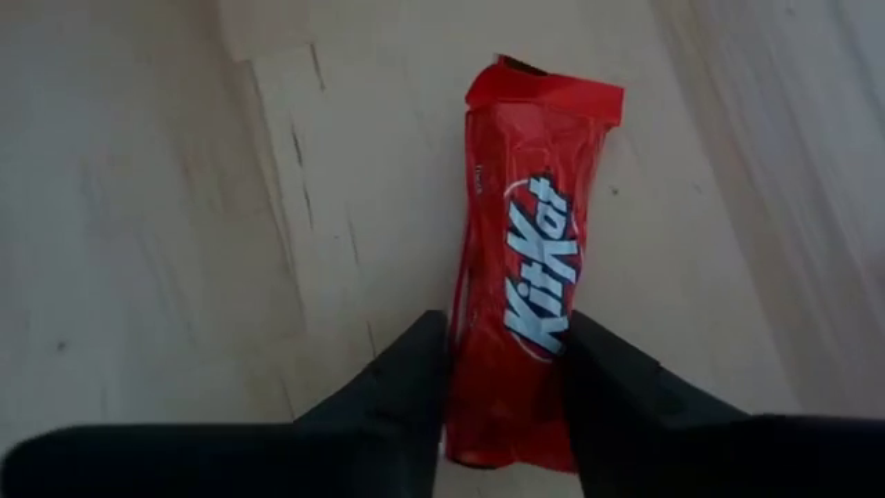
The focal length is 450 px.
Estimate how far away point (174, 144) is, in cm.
11.0
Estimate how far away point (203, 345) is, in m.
0.105
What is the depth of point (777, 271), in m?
0.110
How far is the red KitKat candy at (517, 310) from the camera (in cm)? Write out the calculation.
Physical size ≈ 8.2 cm
Endpoints: (497, 467), (548, 74)
Size in pixels = sqrt((548 - 497)^2 + (467 - 74)^2) = 396 px
Distance = focal length * physical size / size in pixels = 450 * 8.2 / 396 = 9.3 cm
